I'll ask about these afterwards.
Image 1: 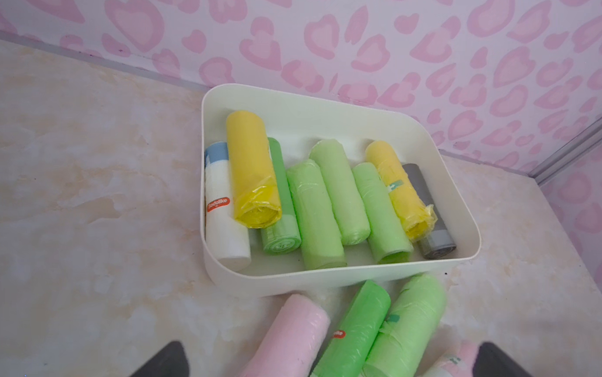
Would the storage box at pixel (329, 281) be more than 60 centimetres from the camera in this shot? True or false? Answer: False.
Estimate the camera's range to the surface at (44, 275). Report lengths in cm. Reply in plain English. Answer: Its depth is about 29.3 centimetres.
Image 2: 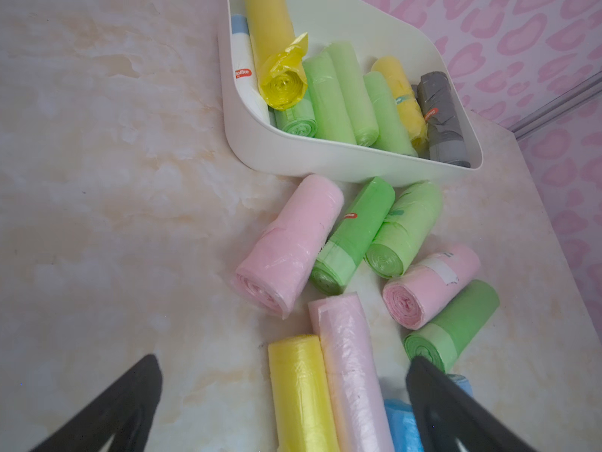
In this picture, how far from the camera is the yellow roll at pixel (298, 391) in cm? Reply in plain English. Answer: That's 18.0 centimetres.
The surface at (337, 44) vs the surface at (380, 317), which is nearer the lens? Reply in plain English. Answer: It's the surface at (380, 317).
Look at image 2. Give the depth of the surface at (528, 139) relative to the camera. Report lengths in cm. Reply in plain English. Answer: Approximately 70.9 centimetres.
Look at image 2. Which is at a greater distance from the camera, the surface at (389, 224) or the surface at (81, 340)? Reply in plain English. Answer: I'd go with the surface at (389, 224).
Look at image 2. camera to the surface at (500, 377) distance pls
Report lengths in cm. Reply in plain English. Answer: The depth is 35.2 centimetres.
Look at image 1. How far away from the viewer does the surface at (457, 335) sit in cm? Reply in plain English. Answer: 37.2 centimetres, roughly.
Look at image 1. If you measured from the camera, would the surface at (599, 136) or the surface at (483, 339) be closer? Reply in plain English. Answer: The surface at (483, 339), by the look of it.
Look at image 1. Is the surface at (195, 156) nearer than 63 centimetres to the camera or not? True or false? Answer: True.
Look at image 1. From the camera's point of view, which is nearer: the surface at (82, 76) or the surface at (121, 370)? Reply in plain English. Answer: the surface at (121, 370)
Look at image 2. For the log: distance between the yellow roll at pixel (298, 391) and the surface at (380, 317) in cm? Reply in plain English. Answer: Just about 14.6 centimetres.
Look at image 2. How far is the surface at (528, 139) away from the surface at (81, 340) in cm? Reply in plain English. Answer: Best guess: 97.0 centimetres.
